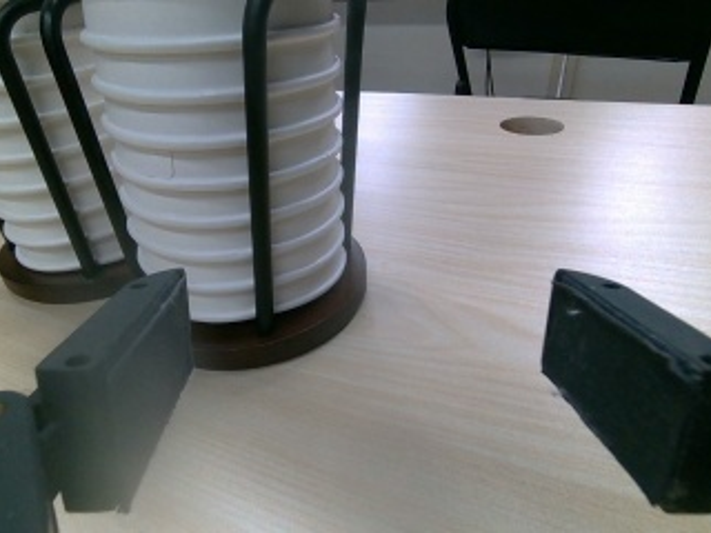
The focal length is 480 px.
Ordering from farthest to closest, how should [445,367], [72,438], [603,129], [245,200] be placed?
[603,129], [445,367], [245,200], [72,438]

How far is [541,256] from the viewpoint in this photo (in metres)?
0.243

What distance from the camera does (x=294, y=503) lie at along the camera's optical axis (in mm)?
139

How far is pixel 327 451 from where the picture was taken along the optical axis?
153mm

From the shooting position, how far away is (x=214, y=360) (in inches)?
7.12

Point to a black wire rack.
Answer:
(258, 167)

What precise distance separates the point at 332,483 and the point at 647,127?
383mm

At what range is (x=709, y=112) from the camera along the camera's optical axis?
16.28 inches

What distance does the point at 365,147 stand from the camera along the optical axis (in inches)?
15.04

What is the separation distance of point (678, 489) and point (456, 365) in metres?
0.112

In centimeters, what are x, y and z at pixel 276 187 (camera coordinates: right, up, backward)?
(-2.7, 2.6, -16.0)

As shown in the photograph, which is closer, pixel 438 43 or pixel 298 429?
pixel 298 429

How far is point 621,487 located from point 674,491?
3.20 inches

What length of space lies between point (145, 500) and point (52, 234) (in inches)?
5.40

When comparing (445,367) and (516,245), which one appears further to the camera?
(516,245)

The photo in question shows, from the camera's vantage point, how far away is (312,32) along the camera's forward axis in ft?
0.480

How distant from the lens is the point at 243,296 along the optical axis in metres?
0.177

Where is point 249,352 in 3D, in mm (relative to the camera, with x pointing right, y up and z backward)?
(-40, -32, -179)
